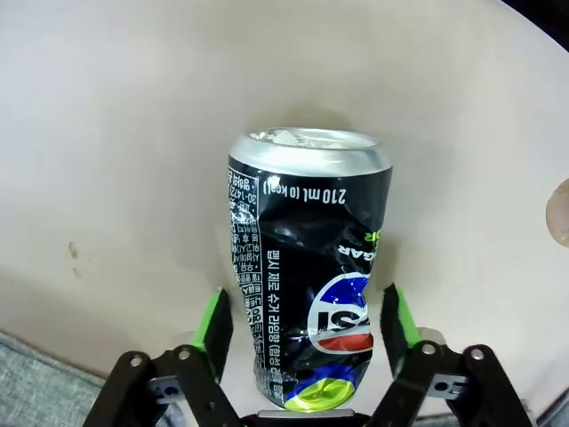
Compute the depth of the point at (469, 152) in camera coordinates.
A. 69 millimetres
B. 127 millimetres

B. 127 millimetres

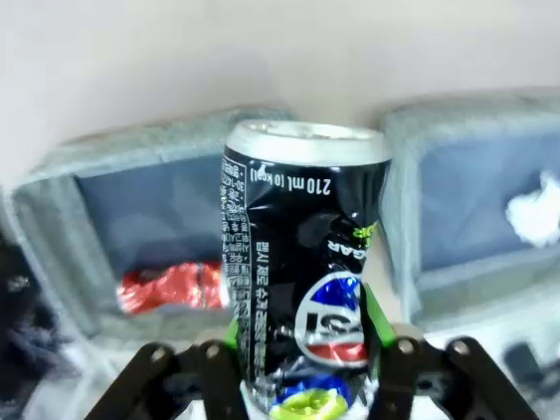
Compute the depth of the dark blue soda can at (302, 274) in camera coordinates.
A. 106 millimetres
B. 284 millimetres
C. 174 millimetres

A. 106 millimetres

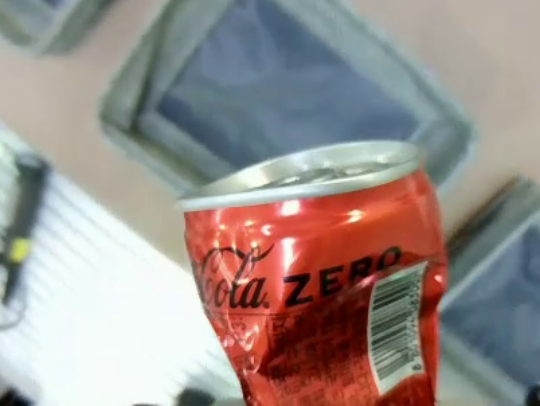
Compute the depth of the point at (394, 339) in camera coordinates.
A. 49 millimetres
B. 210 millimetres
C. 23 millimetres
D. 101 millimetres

D. 101 millimetres

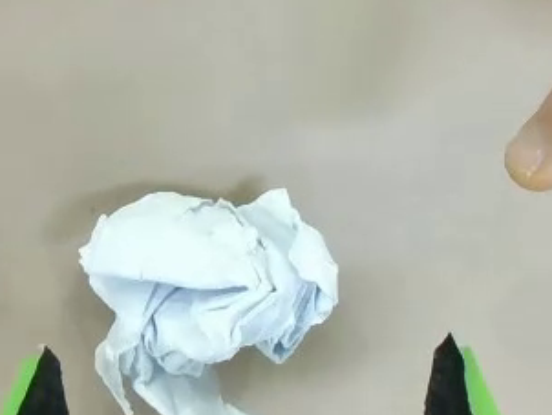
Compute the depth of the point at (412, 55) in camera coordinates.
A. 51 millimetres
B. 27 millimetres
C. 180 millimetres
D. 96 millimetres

C. 180 millimetres

